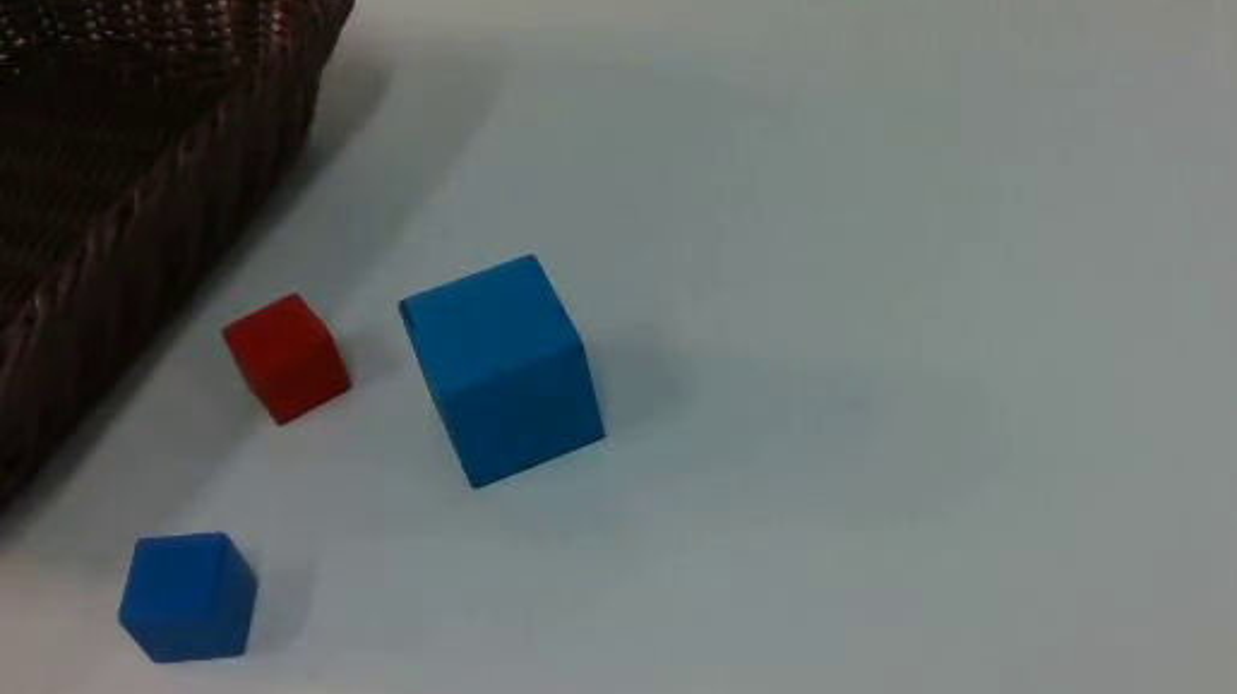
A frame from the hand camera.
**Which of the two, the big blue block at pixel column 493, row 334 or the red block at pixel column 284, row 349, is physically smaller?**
red block

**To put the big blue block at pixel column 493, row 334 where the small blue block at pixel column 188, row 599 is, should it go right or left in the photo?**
left

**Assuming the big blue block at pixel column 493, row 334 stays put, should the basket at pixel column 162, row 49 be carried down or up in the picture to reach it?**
down

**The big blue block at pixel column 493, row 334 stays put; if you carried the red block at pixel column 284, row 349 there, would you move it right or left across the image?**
right

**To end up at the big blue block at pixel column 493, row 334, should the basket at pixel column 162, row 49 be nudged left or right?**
right

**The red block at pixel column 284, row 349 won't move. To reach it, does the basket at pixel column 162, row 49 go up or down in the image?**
down

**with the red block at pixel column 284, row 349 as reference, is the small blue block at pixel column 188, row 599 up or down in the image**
down

